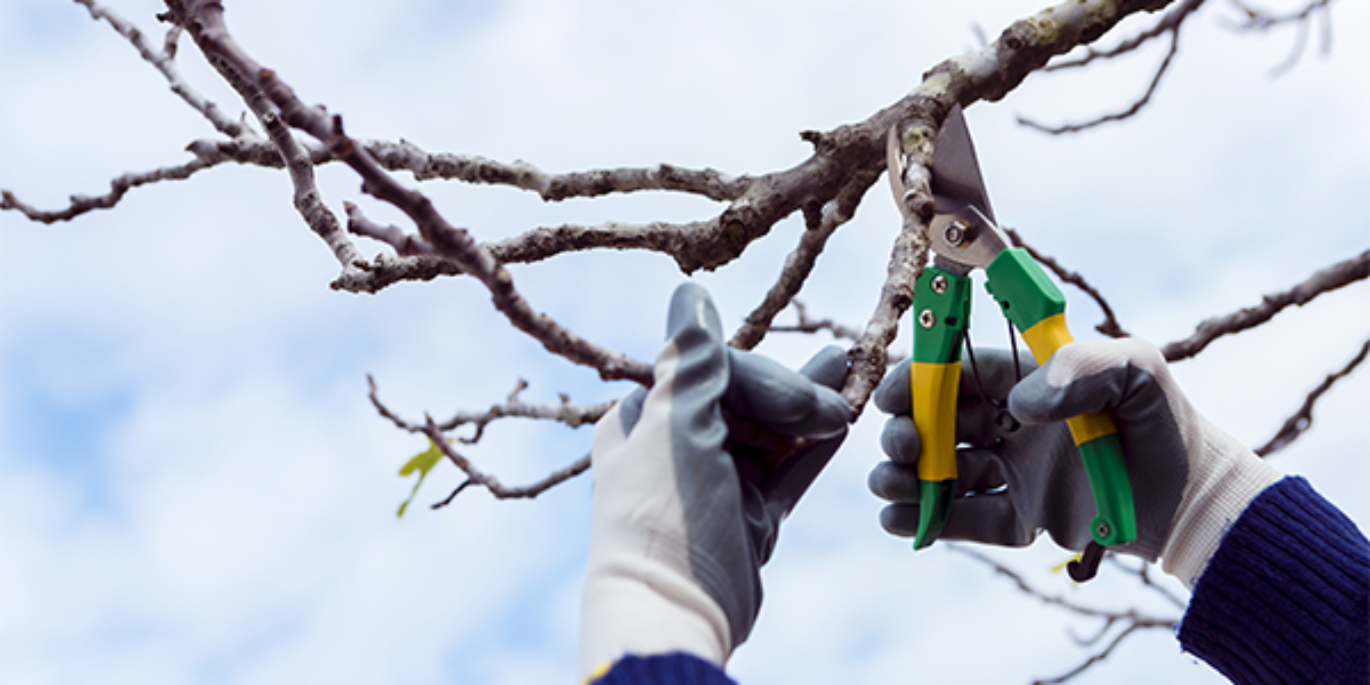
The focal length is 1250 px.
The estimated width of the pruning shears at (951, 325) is 0.068 m.
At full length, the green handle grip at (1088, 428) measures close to 0.132 m.
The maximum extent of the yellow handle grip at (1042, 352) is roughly 0.054 m.
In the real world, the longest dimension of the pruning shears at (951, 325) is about 0.208 m.
